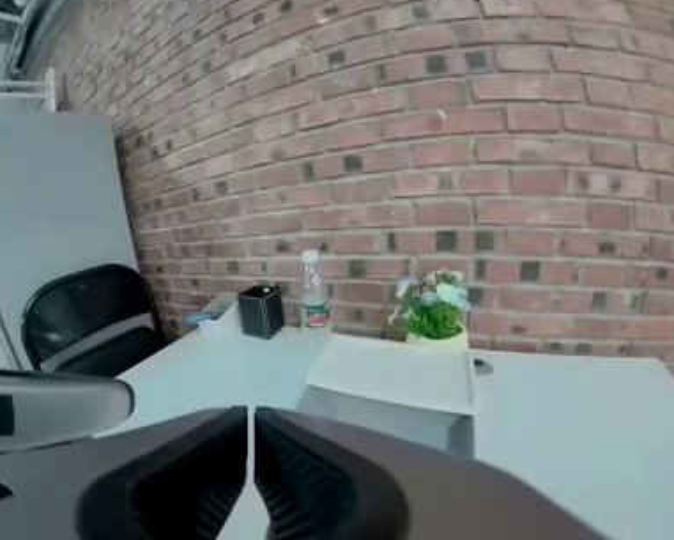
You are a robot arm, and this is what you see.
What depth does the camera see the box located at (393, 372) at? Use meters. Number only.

0.412

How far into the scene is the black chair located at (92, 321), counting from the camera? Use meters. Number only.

0.557

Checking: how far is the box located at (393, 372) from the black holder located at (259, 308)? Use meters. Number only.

0.365

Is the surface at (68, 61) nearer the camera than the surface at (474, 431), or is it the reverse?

surface at (474, 431)

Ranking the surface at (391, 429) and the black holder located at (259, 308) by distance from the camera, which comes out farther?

black holder located at (259, 308)

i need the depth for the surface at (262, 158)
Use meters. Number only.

0.629

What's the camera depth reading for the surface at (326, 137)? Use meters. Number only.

0.576

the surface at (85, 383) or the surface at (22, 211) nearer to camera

surface at (85, 383)

